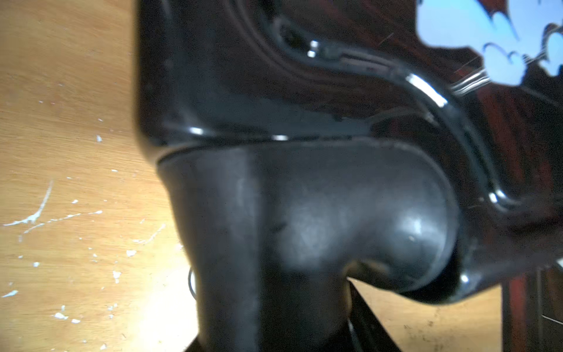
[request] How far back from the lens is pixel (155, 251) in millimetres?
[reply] About 240 millimetres
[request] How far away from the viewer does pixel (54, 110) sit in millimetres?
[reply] About 222 millimetres
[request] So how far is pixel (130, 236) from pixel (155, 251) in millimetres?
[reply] About 32 millimetres
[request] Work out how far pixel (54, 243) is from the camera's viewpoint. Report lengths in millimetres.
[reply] About 212 millimetres
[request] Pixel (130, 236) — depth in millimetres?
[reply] About 233 millimetres
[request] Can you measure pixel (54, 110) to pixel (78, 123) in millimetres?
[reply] About 25 millimetres
